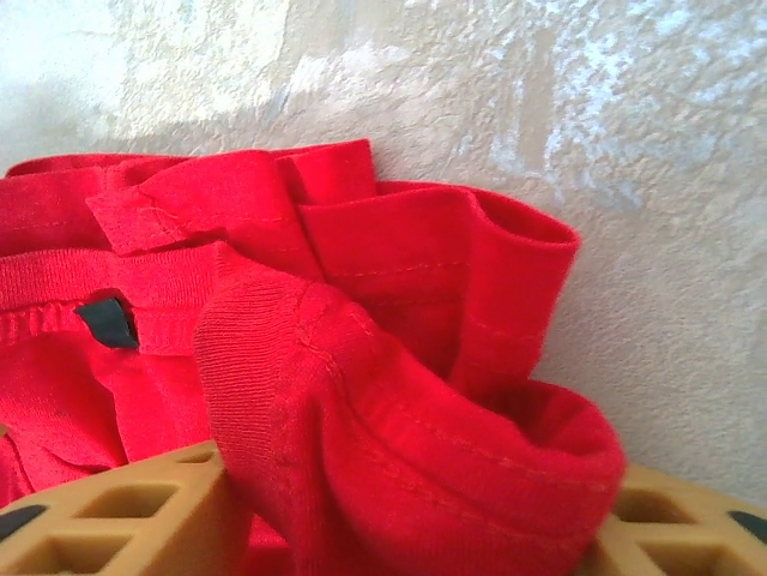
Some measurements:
What translation, in centimetres, carries the fingertip point onto the small dark tag? Express it along the camera axes: x right, y up, z forward. -> (-7.3, 2.4, 3.2)
